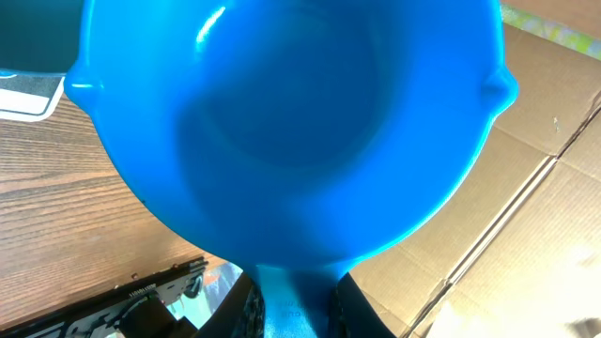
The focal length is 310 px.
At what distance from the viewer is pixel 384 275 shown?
86.0 cm

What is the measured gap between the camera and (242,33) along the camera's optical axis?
10.0cm

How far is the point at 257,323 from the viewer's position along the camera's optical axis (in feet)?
0.236

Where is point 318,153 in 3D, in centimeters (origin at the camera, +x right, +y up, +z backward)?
(0.6, 0.6, -10.8)

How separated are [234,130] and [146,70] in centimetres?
3.2

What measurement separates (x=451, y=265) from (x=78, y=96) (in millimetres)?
877

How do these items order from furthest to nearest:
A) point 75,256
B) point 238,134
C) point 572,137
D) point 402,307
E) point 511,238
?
point 402,307
point 511,238
point 572,137
point 75,256
point 238,134

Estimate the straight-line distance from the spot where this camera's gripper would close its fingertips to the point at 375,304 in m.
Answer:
0.886

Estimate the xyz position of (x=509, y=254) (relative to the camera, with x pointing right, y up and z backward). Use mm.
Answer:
(499, -205, -725)

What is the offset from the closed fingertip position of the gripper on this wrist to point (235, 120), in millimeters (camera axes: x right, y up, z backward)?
(-22, 50, -9)

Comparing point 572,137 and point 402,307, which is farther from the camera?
point 402,307

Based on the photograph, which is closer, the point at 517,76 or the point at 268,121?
the point at 268,121

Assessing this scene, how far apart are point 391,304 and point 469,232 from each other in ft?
0.974

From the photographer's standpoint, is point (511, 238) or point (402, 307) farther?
point (402, 307)

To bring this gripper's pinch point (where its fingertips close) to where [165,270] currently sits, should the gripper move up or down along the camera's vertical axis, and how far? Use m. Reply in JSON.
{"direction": "down", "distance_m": 0.138}

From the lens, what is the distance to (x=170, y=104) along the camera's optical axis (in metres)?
0.090

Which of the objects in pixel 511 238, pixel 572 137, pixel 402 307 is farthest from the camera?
pixel 402 307

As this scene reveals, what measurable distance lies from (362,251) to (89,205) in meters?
0.344

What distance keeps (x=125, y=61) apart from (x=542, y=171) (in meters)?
0.845

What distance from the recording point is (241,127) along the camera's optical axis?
10.5cm

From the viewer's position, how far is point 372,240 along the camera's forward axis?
0.255ft

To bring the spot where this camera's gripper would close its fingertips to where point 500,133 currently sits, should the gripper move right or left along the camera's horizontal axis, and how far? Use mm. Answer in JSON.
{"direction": "right", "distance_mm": 468}

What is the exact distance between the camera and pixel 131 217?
1.253 ft

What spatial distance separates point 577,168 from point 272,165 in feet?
2.704

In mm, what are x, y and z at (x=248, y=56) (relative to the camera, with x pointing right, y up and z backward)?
(-18, 38, -102)

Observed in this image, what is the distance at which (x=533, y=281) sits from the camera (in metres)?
0.710

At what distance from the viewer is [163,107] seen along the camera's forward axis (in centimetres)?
8.9
